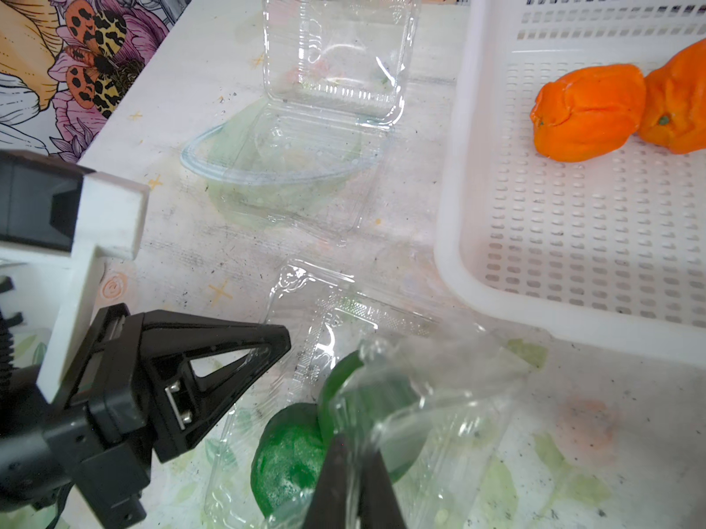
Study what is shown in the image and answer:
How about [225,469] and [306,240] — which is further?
[306,240]

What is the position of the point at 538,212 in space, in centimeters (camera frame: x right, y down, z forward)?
(16.6, -4.3, 26.9)

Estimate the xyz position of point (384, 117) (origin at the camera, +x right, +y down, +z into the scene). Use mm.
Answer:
(36, -156, 347)

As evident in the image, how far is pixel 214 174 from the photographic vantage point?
361 mm

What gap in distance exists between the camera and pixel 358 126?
349 millimetres

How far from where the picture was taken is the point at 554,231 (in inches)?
10.32

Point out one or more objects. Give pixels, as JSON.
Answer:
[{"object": "lid", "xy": [438, 413]}, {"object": "clear container", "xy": [246, 430]}, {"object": "clear bowl", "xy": [273, 155]}]

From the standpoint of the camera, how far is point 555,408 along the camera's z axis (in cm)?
21.9

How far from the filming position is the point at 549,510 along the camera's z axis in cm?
19.9

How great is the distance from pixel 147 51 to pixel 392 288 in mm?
601

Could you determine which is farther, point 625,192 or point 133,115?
point 133,115

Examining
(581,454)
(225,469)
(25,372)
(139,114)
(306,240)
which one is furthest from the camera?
(139,114)

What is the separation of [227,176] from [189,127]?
10.8 cm

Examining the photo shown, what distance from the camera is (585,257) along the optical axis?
24.8 cm

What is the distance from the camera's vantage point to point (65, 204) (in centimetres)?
11.7

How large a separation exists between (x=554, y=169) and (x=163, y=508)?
17.47 inches

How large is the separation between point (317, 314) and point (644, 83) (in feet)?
1.011

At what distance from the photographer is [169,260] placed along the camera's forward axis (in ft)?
1.076
